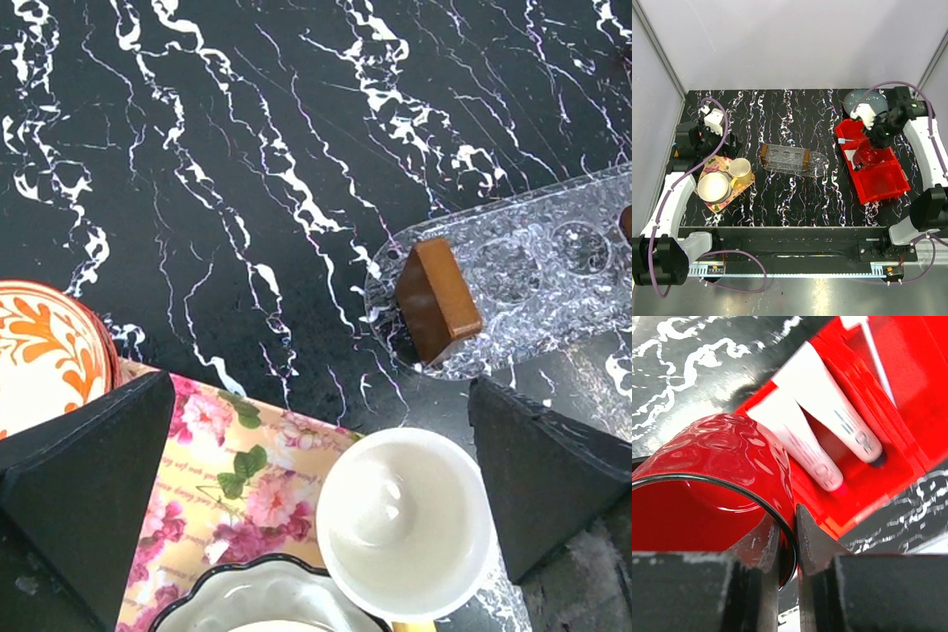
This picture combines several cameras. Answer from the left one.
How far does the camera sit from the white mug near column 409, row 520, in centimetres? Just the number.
29.1
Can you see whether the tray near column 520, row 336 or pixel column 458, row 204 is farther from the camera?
pixel column 458, row 204
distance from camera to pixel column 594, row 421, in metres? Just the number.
0.341
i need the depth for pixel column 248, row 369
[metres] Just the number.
0.348
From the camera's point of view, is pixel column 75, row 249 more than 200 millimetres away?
yes
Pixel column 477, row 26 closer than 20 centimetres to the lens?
no
